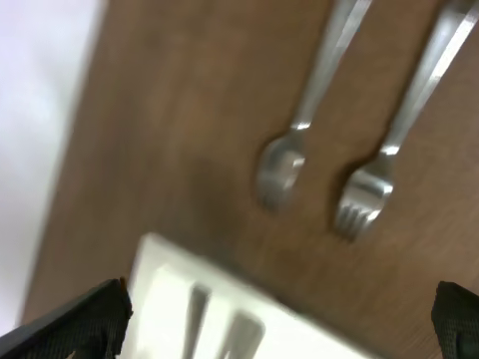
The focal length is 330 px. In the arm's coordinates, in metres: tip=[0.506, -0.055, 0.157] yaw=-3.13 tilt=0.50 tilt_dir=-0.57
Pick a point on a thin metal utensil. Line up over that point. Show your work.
Thin metal utensil: pixel (367, 190)
Going straight down, the gripper lands at: (367, 195)
Offset right in the image ≈ 0.000 m
Offset up in the image ≈ 0.003 m
Image right, in the arm's axes = (cos(yaw), sin(yaw)) = (cos(-3.13), sin(-3.13)) = (-1.000, -0.012)
Image up, in the arm's axes = (-sin(yaw), cos(yaw)) = (0.012, -1.000)
Move = offset right × image right + offset up × image up = 0.000 × (-1.000, -0.012) + 0.003 × (0.012, -1.000) = (0.000, -0.003) m
Target = tip + move = (0.506, -0.055) + (0.000, -0.003) = (0.506, -0.058) m
Length of the move = √(0.000² + (-0.003)²) = 0.003 m
Lined up to begin with (within 0.02 m)? 0.003 < 0.02, so yes
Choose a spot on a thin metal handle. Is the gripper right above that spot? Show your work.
Thin metal handle: pixel (314, 89)
Going straight down, the gripper lands at: (367, 195)
Offset right in the image ≈ -0.041 m
Offset up in the image ≈ 0.075 m
Image right, in the arm's axes = (cos(yaw), sin(yaw)) = (cos(-3.13), sin(-3.13)) = (-1.000, -0.012)
Image up, in the arm's axes = (-sin(yaw), cos(yaw)) = (0.012, -1.000)
Move = offset right × image right + offset up × image up = -0.041 × (-1.000, -0.012) + 0.075 × (0.012, -1.000) = (0.042, -0.075) m
Target = tip + move = (0.506, -0.055) + (0.042, -0.075) = (0.548, -0.130) m
Length of the move = √(0.042² + (-0.075)²) = 0.086 m
Lined up (within 0.02 m)? 0.086 ≥ 0.02, so no
